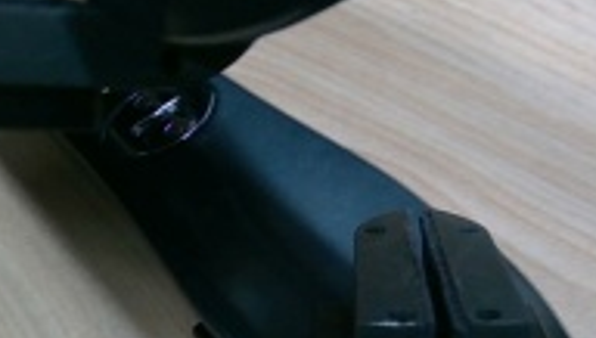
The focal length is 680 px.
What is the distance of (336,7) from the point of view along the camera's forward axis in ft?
0.67

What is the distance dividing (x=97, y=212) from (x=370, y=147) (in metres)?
0.07

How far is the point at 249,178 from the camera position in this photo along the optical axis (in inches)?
5.59

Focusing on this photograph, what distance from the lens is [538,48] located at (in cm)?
17.5

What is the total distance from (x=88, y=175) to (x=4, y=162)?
0.087ft

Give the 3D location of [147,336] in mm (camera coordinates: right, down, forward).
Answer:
(-31, 35, 139)

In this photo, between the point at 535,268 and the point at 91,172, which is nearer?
the point at 535,268

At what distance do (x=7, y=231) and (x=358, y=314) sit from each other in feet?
0.42

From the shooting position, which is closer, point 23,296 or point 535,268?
point 535,268

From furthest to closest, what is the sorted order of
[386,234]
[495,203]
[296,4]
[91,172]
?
1. [91,172]
2. [495,203]
3. [386,234]
4. [296,4]

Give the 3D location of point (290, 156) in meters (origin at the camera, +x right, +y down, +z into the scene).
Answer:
(-0.001, -0.002, 0.144)

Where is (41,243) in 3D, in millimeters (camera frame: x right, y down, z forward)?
(-60, 18, 164)

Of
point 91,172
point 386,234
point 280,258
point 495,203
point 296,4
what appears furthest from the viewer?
point 91,172

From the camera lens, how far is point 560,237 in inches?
5.33

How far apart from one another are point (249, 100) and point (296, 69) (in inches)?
1.14

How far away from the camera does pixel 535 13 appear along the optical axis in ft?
0.61

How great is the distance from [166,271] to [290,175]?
0.04 m

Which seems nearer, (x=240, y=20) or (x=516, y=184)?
(x=240, y=20)

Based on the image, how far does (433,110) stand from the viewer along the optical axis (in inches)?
6.61

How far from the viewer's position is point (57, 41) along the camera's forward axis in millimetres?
70

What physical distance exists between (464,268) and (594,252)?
0.07m

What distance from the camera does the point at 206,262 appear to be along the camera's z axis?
0.14m

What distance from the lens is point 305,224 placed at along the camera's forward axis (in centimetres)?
12.7
